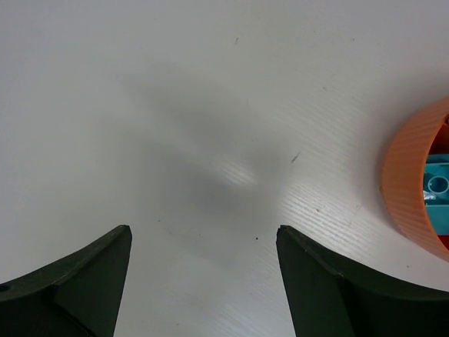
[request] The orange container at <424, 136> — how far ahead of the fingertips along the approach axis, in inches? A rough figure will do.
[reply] 3 inches
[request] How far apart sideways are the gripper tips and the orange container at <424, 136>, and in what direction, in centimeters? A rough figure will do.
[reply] Right 16 centimeters
